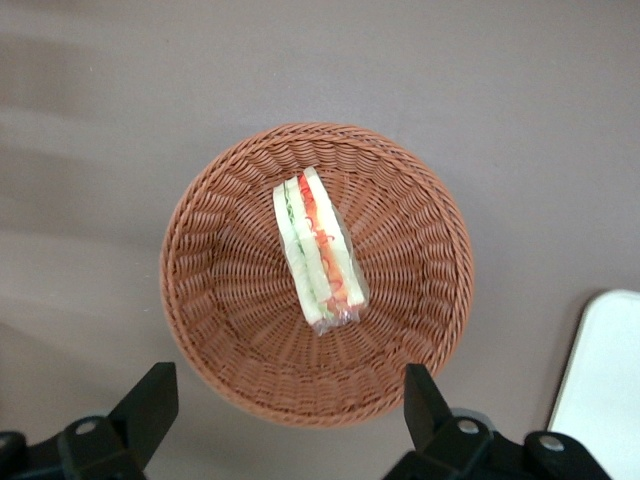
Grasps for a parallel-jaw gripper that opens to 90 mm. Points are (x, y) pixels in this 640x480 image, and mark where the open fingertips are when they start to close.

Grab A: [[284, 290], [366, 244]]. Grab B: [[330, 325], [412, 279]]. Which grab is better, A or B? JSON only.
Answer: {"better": "A", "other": "finger_hits_object"}

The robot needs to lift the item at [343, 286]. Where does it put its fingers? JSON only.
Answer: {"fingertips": [[287, 282], [355, 238]]}

